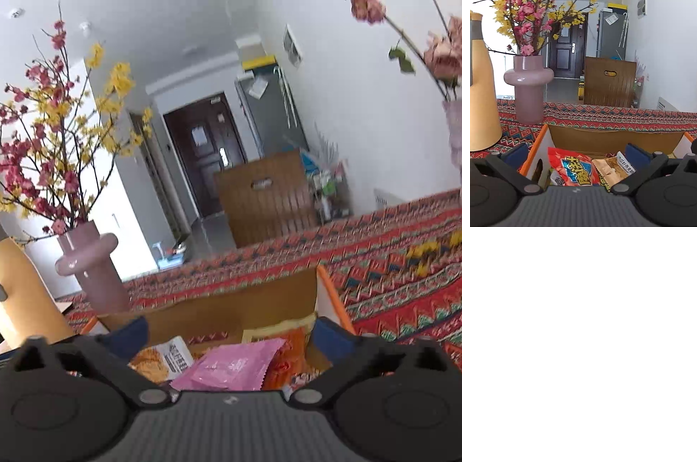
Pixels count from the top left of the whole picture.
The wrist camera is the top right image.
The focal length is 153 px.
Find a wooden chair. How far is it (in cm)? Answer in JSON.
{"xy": [609, 81], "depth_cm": 111.6}
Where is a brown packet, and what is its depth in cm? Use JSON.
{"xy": [611, 167], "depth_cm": 21.1}
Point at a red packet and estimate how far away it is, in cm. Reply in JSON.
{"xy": [575, 166], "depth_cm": 19.4}
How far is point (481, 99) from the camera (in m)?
0.272
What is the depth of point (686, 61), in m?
0.966
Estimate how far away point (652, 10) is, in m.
1.468
